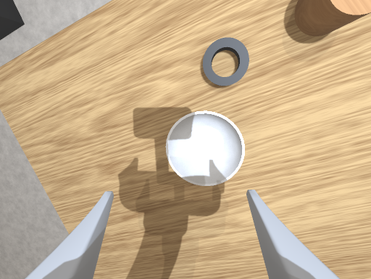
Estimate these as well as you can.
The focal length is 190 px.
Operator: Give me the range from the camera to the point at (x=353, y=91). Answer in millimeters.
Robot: 216 millimetres.
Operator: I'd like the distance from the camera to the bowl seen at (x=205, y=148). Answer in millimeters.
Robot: 258 millimetres.
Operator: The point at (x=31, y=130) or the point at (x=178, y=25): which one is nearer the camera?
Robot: The point at (x=178, y=25).
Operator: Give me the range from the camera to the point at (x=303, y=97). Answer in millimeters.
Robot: 226 millimetres.
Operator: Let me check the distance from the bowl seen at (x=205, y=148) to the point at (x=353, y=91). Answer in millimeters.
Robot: 182 millimetres.
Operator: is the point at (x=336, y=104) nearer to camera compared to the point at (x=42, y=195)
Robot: Yes.
